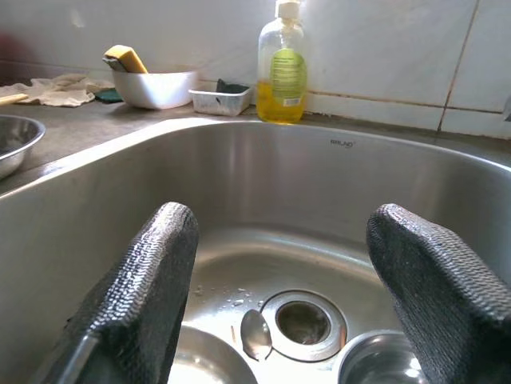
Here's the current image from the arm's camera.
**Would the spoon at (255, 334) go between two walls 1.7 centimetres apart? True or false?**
false

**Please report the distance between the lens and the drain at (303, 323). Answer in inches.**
Roughly 15.9 inches from the viewpoint.

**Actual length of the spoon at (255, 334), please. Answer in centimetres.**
I'd guess 6.3 centimetres.

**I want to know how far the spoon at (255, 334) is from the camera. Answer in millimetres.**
Roughly 381 millimetres from the viewpoint.

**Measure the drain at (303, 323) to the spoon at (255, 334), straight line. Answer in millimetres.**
I get 65 millimetres.

